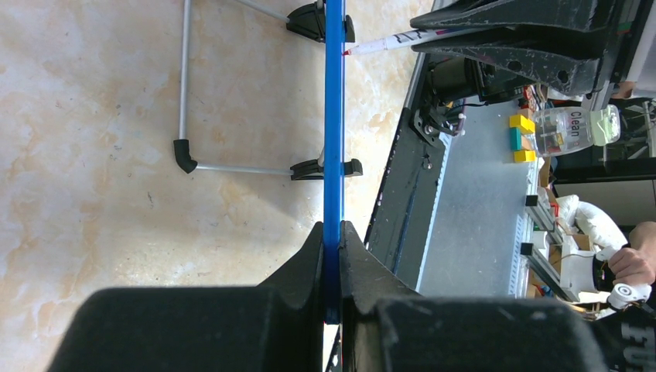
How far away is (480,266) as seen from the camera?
0.619m

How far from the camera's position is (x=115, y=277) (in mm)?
220

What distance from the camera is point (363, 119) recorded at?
40.8 cm

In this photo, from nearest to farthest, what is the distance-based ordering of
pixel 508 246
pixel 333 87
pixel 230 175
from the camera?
1. pixel 333 87
2. pixel 230 175
3. pixel 508 246

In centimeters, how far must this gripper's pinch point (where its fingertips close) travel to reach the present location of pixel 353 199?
24.0

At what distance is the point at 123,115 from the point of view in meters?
0.227

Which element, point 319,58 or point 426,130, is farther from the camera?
point 426,130

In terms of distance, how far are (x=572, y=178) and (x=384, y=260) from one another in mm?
4600

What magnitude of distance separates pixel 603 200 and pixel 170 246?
5099 mm

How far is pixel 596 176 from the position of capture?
3926 millimetres

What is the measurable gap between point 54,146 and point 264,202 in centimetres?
15.4

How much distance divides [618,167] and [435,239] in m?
4.621

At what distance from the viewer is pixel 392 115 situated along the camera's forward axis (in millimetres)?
453

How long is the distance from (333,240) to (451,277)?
18.91 inches

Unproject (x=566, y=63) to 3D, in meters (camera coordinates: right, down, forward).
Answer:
(0.128, -0.067, 0.182)

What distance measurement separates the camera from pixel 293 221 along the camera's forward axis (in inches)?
12.81

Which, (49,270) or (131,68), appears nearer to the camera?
(49,270)

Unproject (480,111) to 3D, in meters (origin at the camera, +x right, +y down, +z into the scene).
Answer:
(0.290, -0.147, 0.655)

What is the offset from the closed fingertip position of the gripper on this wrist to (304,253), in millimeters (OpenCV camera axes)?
(-9, 2, -44)

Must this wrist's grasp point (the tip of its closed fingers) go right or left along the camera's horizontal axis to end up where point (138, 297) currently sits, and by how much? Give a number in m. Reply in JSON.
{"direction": "left", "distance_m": 0.020}

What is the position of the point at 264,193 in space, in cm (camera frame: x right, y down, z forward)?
(-6.3, 0.7, 30.4)

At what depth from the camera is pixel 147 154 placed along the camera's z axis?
237 mm

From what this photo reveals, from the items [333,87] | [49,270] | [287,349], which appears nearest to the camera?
[287,349]

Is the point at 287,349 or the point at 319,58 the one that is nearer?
the point at 287,349

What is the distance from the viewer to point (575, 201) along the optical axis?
2.981 m

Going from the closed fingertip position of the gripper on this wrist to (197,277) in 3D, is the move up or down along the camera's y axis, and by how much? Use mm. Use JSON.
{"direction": "down", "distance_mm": 52}

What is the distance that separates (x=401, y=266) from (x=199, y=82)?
324mm
